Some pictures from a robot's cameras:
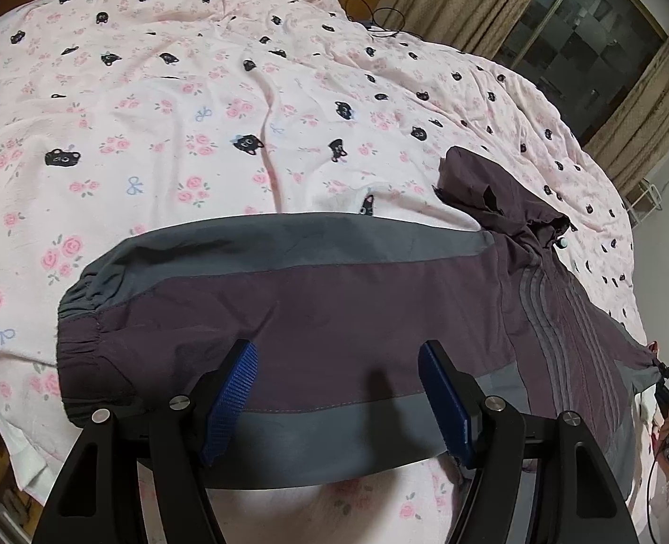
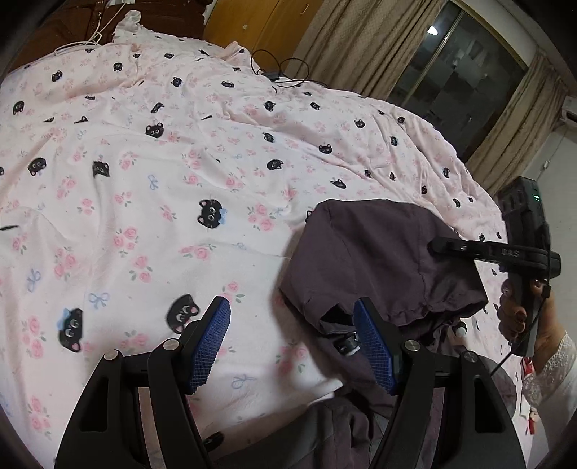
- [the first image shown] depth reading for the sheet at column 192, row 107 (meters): 0.216
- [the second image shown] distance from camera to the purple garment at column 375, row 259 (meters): 0.212
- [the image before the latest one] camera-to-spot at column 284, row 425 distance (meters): 0.114
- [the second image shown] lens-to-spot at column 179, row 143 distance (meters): 0.256
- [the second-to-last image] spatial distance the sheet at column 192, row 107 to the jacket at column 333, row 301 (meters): 0.221
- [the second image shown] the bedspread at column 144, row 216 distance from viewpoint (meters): 0.169
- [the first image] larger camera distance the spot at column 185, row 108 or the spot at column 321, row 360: spot at column 185, row 108
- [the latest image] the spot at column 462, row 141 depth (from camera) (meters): 1.399
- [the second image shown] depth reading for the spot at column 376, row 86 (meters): 1.309
